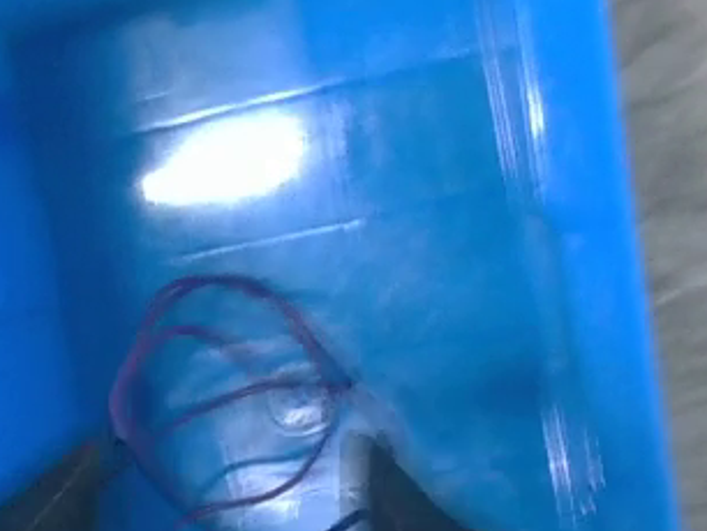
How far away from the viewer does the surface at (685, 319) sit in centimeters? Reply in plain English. The distance from the camera to the surface at (685, 319) is 22.4 centimeters.
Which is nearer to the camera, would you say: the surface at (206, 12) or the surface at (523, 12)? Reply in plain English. Between the surface at (206, 12) and the surface at (523, 12), the lens is nearest to the surface at (523, 12).
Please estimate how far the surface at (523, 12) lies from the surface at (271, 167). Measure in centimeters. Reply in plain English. The actual distance between the surface at (523, 12) and the surface at (271, 167) is close to 12.4 centimeters.
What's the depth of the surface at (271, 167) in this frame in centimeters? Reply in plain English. The camera is separated from the surface at (271, 167) by 23.4 centimeters.
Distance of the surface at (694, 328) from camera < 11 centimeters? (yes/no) no
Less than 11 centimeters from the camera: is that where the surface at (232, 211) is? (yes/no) no
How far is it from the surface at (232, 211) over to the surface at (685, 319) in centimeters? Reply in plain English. A straight line from the surface at (232, 211) to the surface at (685, 319) would be 11.4 centimeters long.
